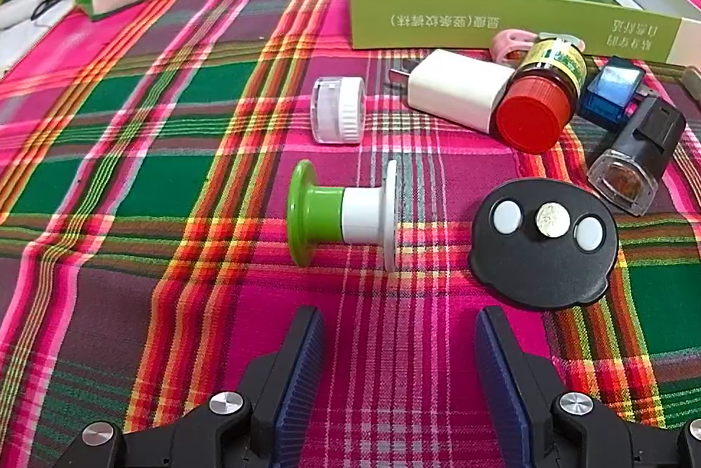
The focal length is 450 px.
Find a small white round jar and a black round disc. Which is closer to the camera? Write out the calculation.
Small white round jar: pixel (339, 109), depth: about 16.2 cm
Black round disc: pixel (545, 245), depth: about 12.7 cm
Depths: 12.7 < 16.2
Closer: black round disc
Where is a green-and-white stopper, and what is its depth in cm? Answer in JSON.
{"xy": [343, 213], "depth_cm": 12.3}
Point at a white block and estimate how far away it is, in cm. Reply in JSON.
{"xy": [458, 90], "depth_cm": 17.8}
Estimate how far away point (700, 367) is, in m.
0.11
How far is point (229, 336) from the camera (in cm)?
12.2
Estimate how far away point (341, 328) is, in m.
0.12
